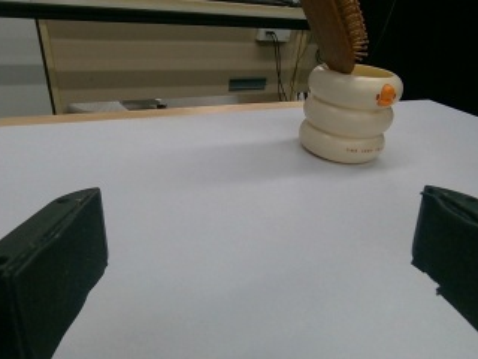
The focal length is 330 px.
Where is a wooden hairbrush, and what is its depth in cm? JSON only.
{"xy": [335, 15], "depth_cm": 30.1}
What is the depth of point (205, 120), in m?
0.469
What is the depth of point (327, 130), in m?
0.367
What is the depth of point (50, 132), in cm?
39.1
